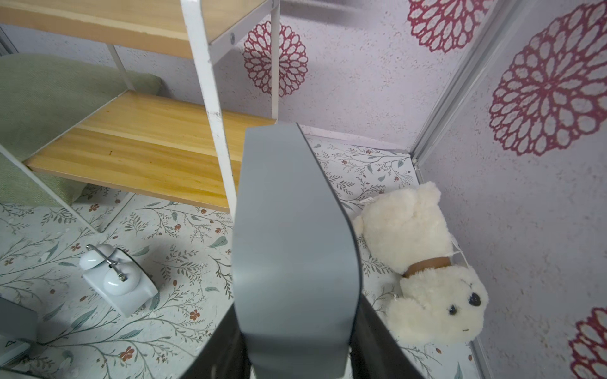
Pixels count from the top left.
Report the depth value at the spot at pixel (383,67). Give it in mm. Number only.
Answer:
535
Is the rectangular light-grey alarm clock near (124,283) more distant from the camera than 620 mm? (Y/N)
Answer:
N
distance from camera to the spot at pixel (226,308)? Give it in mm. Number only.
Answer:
340
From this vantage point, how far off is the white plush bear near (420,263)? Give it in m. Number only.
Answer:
0.341
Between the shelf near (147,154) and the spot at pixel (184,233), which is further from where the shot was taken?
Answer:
spot at pixel (184,233)
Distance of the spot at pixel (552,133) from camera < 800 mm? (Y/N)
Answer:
Y
